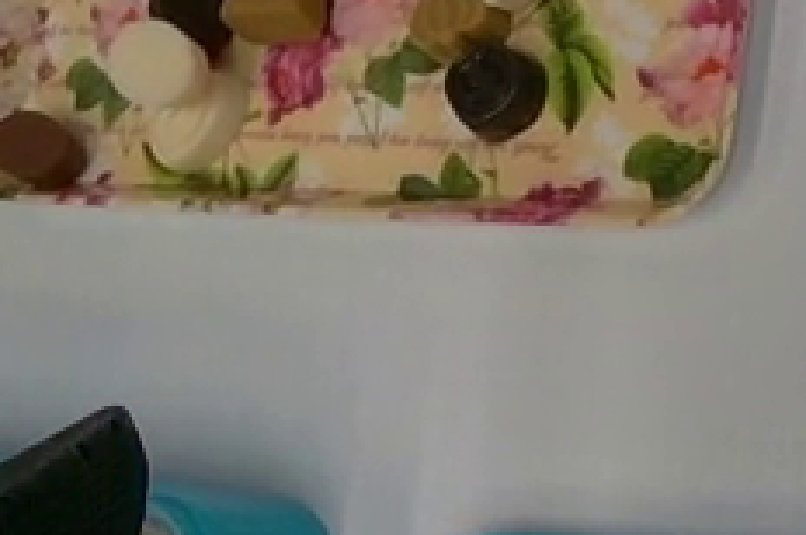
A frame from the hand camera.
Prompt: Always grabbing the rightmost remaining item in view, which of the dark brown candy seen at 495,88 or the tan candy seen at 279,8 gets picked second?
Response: the tan candy

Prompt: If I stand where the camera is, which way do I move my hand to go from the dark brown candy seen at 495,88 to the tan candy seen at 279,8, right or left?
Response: left

